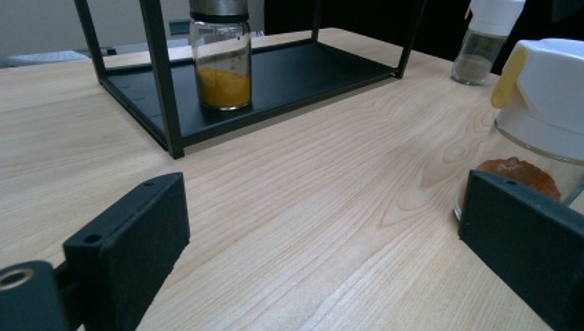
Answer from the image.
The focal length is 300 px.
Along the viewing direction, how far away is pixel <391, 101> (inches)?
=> About 16.8 in
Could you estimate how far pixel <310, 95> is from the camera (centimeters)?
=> About 38.1 cm
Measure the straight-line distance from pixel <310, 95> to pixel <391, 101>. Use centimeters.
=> About 12.9 cm
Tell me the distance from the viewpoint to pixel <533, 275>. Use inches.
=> About 2.8 in
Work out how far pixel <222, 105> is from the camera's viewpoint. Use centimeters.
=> About 34.2 cm
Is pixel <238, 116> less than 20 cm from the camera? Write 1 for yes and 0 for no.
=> 0
